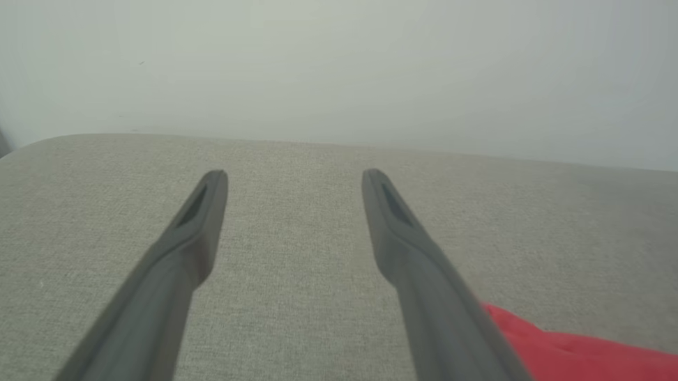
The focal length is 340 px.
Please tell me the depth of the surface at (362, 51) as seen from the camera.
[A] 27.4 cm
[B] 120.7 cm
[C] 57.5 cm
[C]
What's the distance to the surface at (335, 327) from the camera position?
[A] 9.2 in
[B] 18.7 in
[A]
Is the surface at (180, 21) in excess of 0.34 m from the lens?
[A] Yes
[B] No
[A]
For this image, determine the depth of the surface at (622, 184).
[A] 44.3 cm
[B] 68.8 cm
[A]
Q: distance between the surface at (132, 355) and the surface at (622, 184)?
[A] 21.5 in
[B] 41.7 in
[A]
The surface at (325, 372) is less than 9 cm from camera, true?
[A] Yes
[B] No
[B]
